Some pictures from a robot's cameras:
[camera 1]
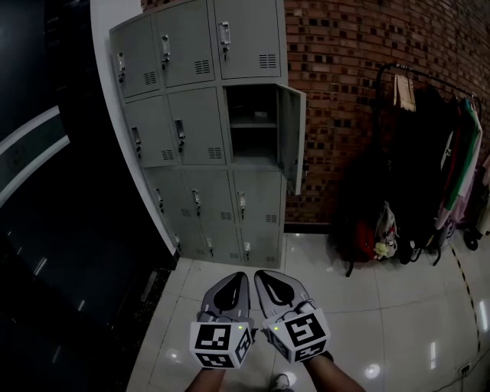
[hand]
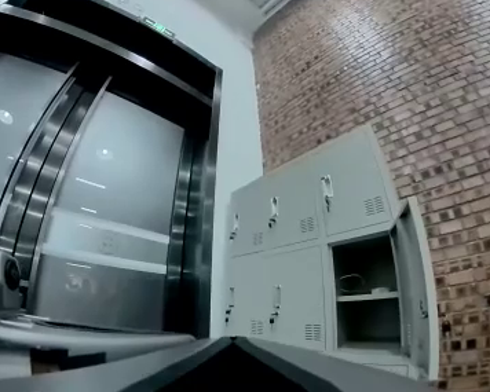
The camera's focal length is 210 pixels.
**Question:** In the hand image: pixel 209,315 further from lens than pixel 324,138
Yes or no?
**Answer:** No

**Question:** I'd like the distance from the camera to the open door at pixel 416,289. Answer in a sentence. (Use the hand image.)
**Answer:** I'd say 38.9 cm.

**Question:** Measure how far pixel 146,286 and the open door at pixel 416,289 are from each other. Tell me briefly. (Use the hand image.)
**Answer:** Roughly 116.2 cm.

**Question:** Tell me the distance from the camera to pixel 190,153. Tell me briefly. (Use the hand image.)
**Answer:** 157.7 cm, roughly.

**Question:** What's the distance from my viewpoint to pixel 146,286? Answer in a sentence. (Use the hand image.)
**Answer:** It's roughly 98.4 cm from the lens.

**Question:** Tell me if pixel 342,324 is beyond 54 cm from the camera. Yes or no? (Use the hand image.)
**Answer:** Yes

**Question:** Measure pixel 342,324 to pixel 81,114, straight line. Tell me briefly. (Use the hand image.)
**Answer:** Roughly 175.6 cm in a straight line.

